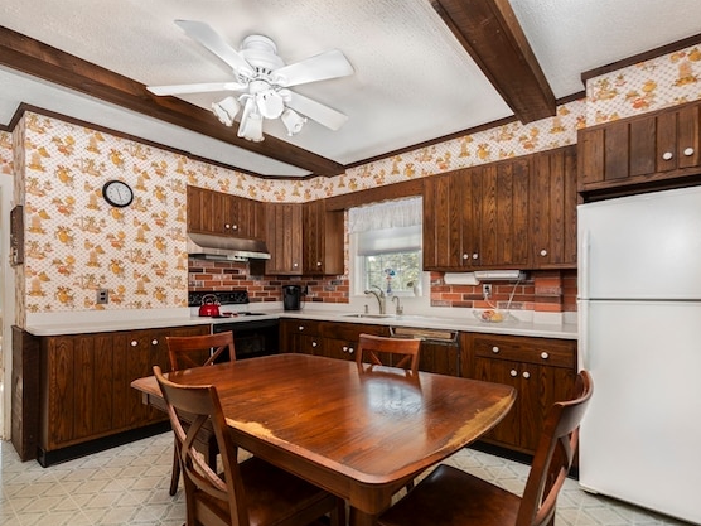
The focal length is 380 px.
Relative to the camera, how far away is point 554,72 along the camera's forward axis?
237 cm

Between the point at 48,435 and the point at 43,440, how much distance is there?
0.37 feet

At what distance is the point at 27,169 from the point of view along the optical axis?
275cm

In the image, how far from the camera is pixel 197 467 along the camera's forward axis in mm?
1282

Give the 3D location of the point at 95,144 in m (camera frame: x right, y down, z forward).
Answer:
(-2.09, -0.97, 3.09)

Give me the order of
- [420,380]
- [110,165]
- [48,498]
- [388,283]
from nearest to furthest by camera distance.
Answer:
[420,380], [48,498], [110,165], [388,283]

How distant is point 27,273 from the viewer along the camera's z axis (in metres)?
2.73

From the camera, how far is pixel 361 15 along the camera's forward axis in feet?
6.00

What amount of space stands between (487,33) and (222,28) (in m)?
1.29

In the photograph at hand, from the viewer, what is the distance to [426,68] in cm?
228

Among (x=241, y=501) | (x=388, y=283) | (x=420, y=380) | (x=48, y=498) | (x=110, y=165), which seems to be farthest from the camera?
(x=388, y=283)

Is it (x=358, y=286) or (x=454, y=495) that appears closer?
(x=454, y=495)

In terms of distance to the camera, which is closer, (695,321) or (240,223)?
(695,321)

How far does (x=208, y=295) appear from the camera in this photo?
395 cm

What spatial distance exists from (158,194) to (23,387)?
1796 mm

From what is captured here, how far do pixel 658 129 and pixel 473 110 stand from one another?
120 cm

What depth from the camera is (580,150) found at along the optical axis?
225cm

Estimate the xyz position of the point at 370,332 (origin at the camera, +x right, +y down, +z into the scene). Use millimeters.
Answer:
(165, 588, 3177)

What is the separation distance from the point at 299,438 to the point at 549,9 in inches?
85.2

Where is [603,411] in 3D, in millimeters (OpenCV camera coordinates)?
(1361, 801, 2010)

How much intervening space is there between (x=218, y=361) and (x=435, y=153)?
2.78 m

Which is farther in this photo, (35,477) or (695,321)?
(35,477)

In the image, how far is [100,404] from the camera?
268cm
